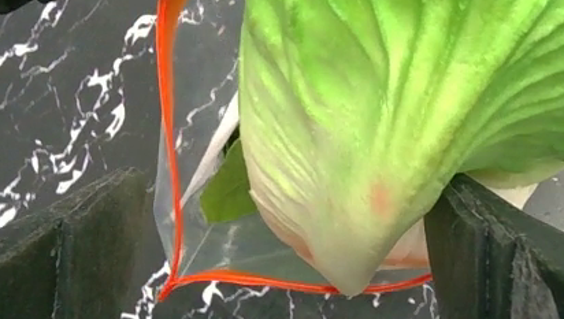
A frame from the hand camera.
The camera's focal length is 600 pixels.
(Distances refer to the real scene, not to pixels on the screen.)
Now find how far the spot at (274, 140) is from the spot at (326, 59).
2.8 centimeters

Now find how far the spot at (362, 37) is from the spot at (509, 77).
2.5 centimeters

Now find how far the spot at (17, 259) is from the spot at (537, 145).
9.3 centimeters

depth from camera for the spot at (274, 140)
12.8 centimeters, roughly.

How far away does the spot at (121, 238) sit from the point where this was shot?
13.3 centimeters, roughly.

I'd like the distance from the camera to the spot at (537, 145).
Roughly 11.4 centimeters from the viewpoint.

